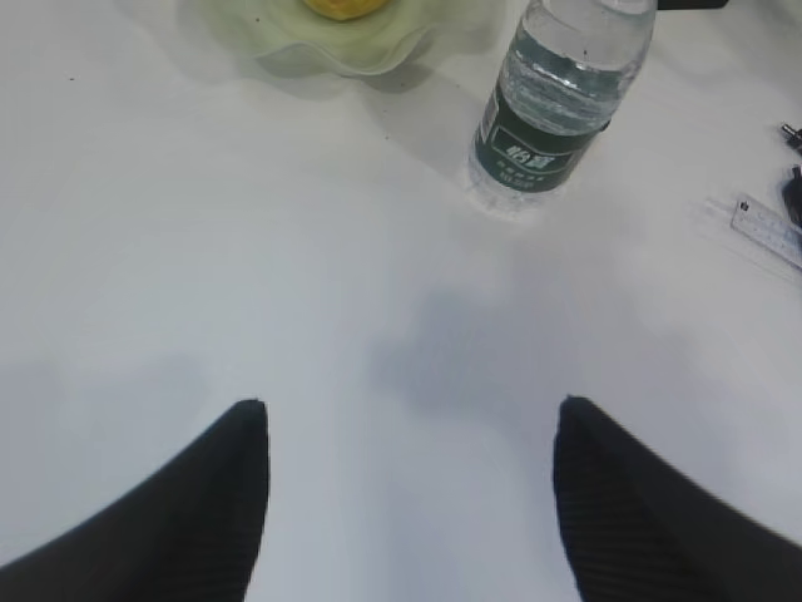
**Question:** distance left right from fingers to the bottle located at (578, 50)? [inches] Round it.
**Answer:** right by 3 in

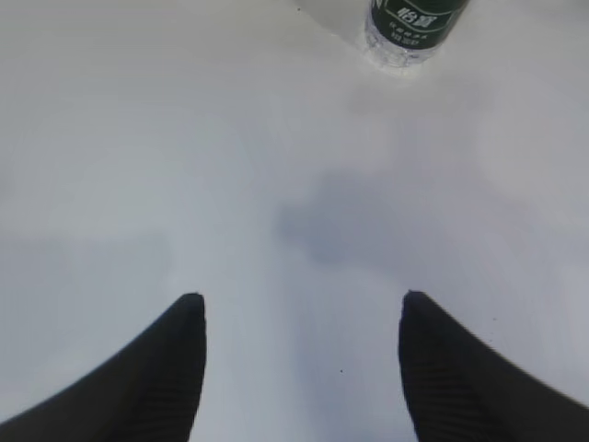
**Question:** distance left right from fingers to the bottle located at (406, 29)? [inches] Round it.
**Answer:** right by 3 in

